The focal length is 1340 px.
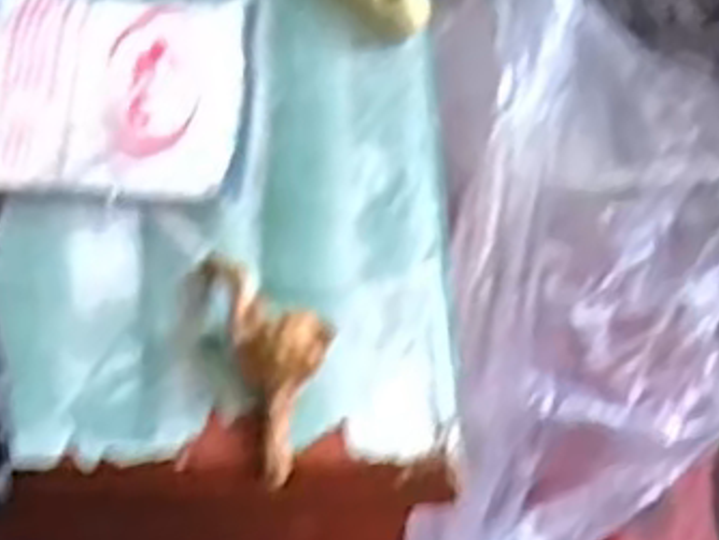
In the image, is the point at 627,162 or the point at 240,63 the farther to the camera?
the point at 627,162

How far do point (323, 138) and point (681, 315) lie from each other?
0.838 feet

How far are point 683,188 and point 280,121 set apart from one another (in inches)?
11.69

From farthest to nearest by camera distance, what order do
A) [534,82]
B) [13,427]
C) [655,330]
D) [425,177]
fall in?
[655,330]
[534,82]
[425,177]
[13,427]

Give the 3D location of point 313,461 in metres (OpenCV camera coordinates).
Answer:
(-0.013, 0.055, 0.388)

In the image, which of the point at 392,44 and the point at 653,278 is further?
the point at 653,278

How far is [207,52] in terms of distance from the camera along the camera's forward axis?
0.465 m

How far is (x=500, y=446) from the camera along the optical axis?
0.544 meters

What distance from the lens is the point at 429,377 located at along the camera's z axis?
40.5 centimetres

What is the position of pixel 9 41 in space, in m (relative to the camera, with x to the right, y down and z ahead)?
(-0.117, -0.076, 0.444)

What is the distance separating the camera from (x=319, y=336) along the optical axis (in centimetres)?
39.2

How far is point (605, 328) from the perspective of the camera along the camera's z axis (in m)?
0.636

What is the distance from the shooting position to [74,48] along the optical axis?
17.61 inches

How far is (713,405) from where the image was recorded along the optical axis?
0.651 metres

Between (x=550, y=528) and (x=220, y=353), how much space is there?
10.50 inches

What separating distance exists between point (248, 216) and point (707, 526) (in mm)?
393

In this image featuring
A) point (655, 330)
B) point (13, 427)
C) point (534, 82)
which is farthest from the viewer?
point (655, 330)

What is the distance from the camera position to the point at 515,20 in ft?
1.726

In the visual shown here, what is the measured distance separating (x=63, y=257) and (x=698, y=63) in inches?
15.37

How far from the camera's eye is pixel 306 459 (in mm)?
387

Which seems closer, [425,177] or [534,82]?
[425,177]

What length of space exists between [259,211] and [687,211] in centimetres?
34.0

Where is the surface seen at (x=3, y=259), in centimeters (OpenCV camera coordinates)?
(-11.1, -0.3, 41.8)
